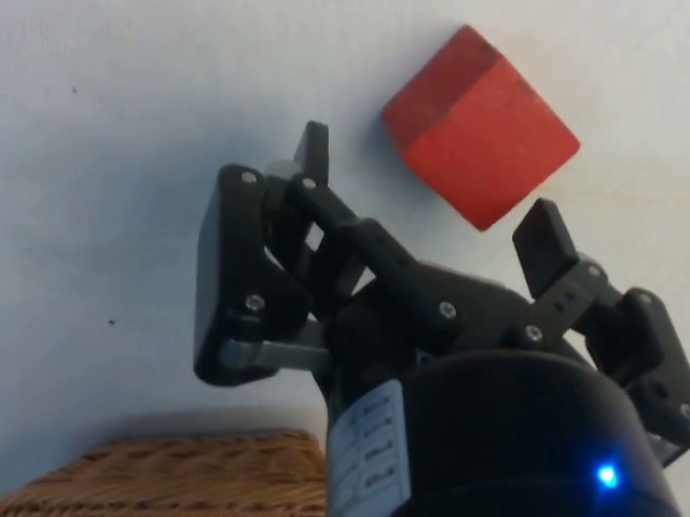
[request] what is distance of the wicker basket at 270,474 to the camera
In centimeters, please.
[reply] 32.1 cm
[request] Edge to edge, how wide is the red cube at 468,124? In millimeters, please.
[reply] 65 mm
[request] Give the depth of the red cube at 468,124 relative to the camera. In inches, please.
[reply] 9.2 in
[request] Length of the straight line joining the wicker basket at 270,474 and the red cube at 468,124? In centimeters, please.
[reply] 19.3 cm
